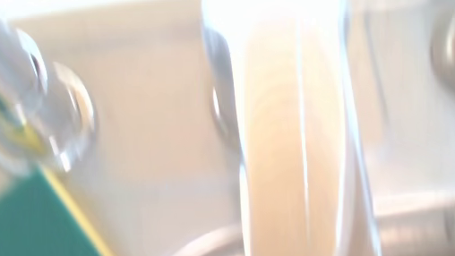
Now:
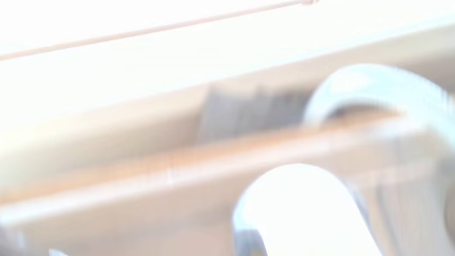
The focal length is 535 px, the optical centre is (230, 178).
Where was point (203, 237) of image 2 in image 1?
[178, 52]
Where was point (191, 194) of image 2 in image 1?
[168, 7]
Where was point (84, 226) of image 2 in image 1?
[54, 33]
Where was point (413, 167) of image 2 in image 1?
out of view
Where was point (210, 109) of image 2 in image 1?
out of view
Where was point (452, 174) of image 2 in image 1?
[445, 3]
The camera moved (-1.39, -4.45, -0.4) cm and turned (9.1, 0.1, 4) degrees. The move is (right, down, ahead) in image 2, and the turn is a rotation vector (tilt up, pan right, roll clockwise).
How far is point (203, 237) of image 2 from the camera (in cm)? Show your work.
Match in image 1: (178, 52)
Lens distortion: small
Corrected for the turn = (178, 52) rotated by (-9.1, -0.1, -4) degrees = (173, 143)
Parallax in y = 143 - 237 = -94 px
Pixels from centre = 143 - 178 = -35 px
Depth = (focal length * move down - pixels from centre * move ahead) / parallax = (535 * (-4.45) - (-35) * (-0.4)) / (-94) = (-2380.75 - 14) / (-94) = -2394.75 / (-94) = 25.5 cm
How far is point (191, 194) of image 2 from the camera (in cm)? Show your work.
Match in image 1: (168, 7)
Lens distortion: small
Corrected for the turn = (168, 7) rotated by (-9.1, -0.1, -4) degrees = (161, 101)
Parallax in y = 101 - 194 = -93 px
Pixels from centre = 101 - 178 = -77 px
Depth = (focal length * move down - pixels from centre * move ahead) / parallax = (535 * (-4.45) - (-77) * (-0.4)) / (-93) = (-2380.75 - 30.8) / (-93) = -2411.55 / (-93) = 25.9 cm
